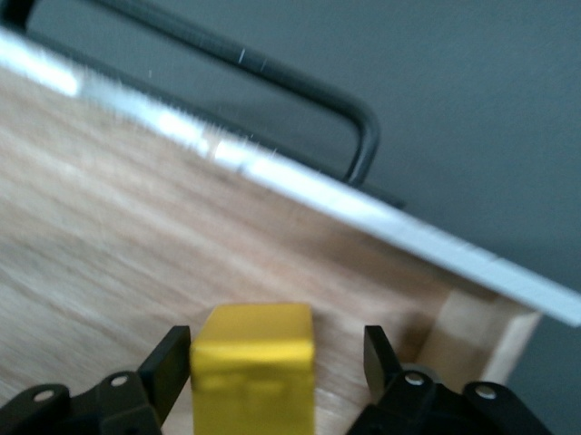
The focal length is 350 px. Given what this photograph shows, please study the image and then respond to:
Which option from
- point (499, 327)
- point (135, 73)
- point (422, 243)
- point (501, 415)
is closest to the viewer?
point (501, 415)

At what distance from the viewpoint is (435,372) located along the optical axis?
16.9 centimetres

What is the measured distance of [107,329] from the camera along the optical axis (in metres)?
0.184

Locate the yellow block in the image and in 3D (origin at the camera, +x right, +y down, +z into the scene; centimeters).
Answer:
(255,372), at (-1.4, 5.9, 13.4)

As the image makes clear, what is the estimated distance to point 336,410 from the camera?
0.192 meters

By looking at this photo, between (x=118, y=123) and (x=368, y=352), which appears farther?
(x=118, y=123)

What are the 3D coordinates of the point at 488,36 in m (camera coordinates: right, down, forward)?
(0.150, -0.140, 0.266)

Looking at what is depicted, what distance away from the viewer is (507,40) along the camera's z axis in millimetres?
266

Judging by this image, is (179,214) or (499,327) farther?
(179,214)

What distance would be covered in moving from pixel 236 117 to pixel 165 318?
168 millimetres

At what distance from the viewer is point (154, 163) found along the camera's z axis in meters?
0.176

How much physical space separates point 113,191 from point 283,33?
180 mm

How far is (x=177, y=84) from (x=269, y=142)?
0.283 ft

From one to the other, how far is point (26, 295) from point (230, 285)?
0.351 feet

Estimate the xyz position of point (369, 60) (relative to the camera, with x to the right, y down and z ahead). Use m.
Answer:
(0.060, -0.124, 0.272)

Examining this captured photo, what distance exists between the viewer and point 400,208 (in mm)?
292

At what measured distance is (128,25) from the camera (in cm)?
27.3

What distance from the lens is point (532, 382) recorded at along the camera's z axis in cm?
31.6
